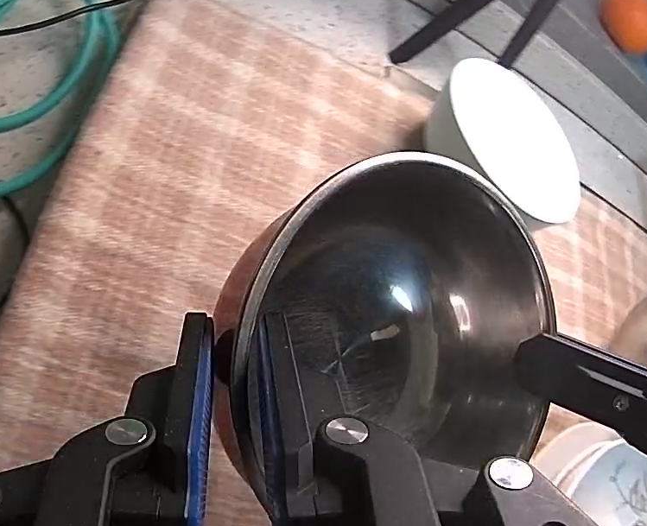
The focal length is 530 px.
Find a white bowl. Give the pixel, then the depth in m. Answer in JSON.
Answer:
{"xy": [514, 144], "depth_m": 0.288}

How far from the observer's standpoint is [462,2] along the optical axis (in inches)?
13.43

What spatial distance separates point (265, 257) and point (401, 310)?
0.236 feet

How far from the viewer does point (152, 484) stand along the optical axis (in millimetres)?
74

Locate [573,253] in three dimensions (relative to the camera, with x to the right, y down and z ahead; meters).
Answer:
(0.198, -0.002, 0.389)

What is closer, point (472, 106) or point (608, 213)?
point (472, 106)

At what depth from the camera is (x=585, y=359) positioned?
0.148 metres

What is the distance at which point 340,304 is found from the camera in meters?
0.163

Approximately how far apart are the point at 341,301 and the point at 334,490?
8.9cm

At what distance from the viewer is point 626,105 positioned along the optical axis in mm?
513

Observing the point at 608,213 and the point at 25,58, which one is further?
the point at 608,213

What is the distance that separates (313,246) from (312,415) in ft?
0.238

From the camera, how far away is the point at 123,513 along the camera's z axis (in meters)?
0.068

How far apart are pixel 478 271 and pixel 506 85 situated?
185 millimetres

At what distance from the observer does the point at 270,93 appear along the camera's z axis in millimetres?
282

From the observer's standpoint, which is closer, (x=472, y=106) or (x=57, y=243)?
(x=57, y=243)

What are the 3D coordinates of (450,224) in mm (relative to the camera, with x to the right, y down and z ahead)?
(41, -11, 167)

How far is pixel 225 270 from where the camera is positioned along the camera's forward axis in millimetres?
238
